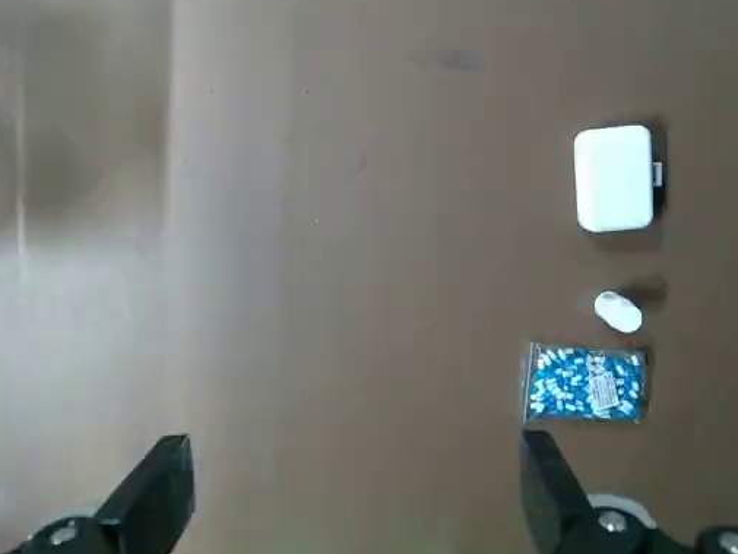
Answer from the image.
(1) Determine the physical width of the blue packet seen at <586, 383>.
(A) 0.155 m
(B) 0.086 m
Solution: (B)
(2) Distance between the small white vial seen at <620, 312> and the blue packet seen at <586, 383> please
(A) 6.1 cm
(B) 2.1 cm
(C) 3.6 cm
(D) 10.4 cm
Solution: (D)
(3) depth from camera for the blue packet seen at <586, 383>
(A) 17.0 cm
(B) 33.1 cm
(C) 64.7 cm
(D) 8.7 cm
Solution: (C)
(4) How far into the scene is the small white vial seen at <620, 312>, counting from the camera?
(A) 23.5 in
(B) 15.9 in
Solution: (A)
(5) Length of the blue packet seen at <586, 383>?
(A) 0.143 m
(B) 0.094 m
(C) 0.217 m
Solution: (A)
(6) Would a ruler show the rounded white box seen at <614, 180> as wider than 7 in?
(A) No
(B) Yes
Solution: (A)
